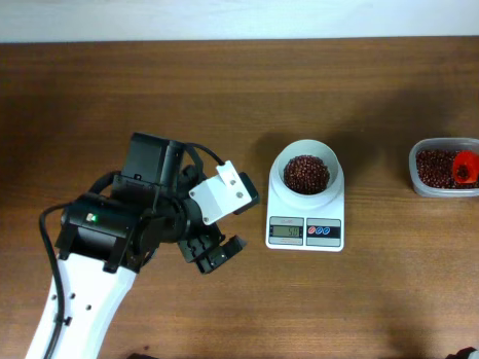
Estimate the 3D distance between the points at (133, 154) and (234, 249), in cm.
18.8
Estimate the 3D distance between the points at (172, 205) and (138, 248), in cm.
10.8
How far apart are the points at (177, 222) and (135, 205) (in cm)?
9.9
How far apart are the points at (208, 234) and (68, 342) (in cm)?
22.4
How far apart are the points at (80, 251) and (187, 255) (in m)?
0.19
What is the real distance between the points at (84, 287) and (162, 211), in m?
0.14
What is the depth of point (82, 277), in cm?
42.9
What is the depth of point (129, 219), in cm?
44.6
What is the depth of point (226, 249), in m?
0.62
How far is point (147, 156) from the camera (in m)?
0.50
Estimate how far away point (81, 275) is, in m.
0.43
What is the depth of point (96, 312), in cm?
42.4
